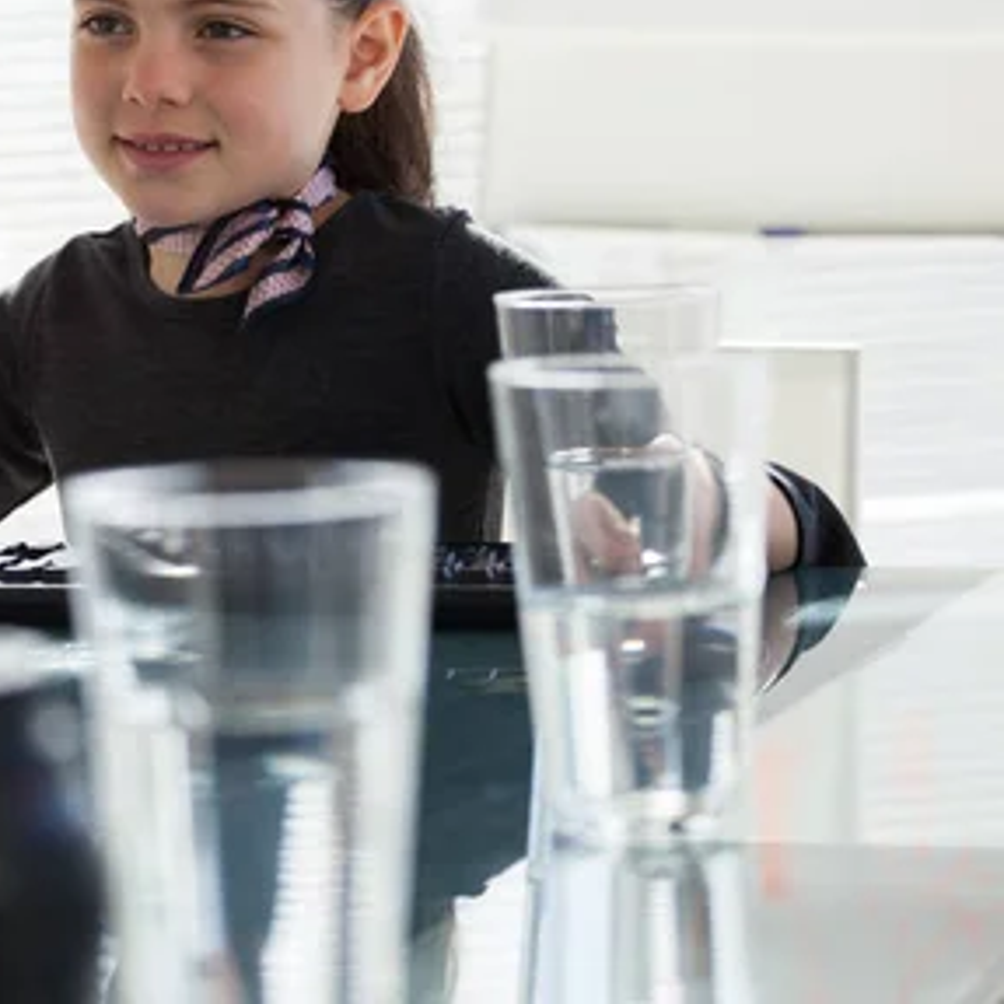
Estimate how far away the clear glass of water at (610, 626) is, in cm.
120.3
